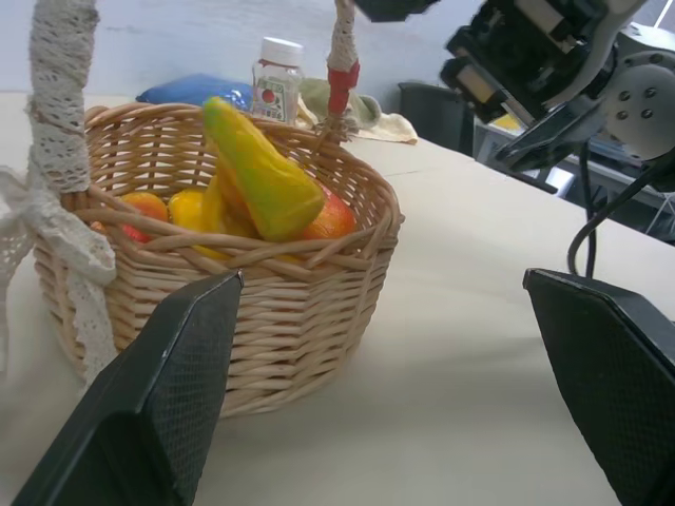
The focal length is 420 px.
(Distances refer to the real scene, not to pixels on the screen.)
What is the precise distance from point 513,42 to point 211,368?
180 millimetres

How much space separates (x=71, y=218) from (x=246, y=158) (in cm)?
10.0

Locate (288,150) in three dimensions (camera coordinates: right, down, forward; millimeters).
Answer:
(-37, -81, 320)

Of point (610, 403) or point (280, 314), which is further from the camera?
point (280, 314)

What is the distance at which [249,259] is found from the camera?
5.85 inches

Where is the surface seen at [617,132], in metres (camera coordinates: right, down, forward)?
(0.157, -0.069, 0.229)

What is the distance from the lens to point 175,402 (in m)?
0.063

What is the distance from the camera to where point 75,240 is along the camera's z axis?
0.135 m

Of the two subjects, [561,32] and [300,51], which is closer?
[561,32]

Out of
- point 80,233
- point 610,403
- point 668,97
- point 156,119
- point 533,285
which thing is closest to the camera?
point 610,403

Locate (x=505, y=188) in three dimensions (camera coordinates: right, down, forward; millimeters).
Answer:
(289, -115, 707)

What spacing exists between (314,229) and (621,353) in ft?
0.635

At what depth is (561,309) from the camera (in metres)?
0.085

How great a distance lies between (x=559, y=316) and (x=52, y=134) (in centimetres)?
15.5

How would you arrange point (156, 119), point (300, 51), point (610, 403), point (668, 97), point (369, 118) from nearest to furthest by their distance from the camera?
point (610, 403)
point (668, 97)
point (156, 119)
point (300, 51)
point (369, 118)

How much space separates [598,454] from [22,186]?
18.8 cm

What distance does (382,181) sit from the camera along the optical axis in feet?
0.834

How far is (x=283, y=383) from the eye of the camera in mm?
199

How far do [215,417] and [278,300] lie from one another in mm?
88

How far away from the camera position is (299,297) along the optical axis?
6.67 inches

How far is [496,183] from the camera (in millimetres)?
713

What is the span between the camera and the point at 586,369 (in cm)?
7.6

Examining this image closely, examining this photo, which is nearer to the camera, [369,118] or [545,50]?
[545,50]
